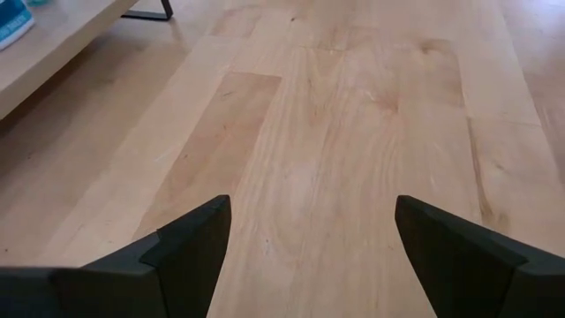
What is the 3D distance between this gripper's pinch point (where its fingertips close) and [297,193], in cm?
5.9

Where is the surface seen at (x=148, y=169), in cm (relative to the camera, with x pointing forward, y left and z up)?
(18.5, 8.8, -0.5)

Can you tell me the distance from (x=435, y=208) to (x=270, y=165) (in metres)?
0.11

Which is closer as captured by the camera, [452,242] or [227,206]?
[452,242]

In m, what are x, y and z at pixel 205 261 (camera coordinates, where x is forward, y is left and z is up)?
(0.085, 0.024, -0.029)

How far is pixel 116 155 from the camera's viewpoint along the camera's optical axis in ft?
0.64

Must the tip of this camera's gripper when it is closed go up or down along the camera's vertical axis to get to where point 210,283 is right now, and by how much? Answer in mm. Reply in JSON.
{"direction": "down", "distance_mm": 19}

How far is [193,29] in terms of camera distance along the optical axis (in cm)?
28.7

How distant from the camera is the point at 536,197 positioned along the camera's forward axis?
0.16 m

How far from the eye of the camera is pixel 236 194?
0.560 ft

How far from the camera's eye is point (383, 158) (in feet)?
0.59

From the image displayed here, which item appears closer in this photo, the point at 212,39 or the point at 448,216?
the point at 448,216

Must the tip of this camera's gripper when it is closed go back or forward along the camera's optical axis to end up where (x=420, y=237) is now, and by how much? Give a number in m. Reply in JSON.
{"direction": "back", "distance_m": 0.020}

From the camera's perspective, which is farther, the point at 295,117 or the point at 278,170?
the point at 295,117

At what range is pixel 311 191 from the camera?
6.67 inches

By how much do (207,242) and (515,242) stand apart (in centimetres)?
8.1

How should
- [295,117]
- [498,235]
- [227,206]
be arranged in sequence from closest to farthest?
[498,235], [227,206], [295,117]

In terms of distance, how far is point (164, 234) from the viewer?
73 millimetres

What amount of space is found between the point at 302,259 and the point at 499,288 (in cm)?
9.5

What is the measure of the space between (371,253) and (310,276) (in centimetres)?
3.3

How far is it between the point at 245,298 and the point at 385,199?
9.2 cm

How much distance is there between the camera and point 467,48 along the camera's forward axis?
247 mm

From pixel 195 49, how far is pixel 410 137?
0.667 feet

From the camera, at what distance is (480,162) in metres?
0.17

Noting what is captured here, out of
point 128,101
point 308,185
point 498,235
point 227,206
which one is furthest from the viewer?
point 128,101

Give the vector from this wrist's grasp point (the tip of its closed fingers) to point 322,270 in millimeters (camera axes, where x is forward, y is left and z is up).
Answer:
(32, -9, -35)

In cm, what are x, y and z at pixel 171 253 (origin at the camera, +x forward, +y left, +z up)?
(6.5, 2.6, -2.1)
